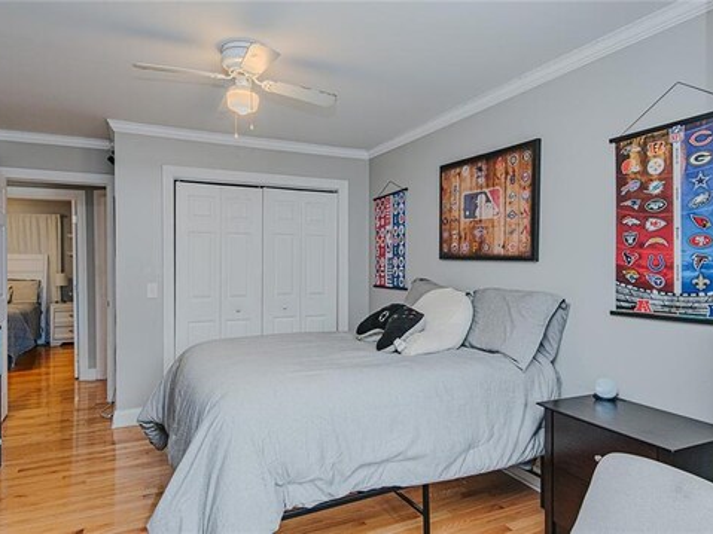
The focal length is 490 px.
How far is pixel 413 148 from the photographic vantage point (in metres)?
4.11

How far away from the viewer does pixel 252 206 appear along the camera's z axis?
4398mm

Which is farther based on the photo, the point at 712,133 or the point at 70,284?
the point at 70,284

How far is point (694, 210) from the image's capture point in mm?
2095

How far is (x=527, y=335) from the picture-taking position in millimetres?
2648

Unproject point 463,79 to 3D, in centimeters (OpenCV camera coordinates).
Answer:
(63, -111, 295)

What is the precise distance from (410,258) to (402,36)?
209 centimetres

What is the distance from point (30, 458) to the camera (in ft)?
10.4

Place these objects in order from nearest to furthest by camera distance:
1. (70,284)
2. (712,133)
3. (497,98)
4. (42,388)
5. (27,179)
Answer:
(712,133) → (497,98) → (27,179) → (42,388) → (70,284)

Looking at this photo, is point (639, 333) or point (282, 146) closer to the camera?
point (639, 333)

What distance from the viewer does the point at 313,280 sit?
15.2 ft

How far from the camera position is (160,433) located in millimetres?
2936

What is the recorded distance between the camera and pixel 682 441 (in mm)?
1831

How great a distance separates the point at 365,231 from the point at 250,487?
322 cm

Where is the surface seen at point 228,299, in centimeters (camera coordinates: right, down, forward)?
(-112, 29, 428)

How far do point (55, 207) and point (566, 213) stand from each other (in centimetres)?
814

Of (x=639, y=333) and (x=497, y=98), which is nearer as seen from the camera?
(x=639, y=333)

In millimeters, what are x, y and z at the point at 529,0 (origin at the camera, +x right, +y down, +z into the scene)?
(715, -1107, 2077)

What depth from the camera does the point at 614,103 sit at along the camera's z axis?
8.10ft

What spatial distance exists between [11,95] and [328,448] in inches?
120

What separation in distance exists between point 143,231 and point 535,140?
2974 millimetres

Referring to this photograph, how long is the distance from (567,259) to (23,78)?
3.29 meters

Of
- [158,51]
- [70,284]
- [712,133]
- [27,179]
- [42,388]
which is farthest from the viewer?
[70,284]
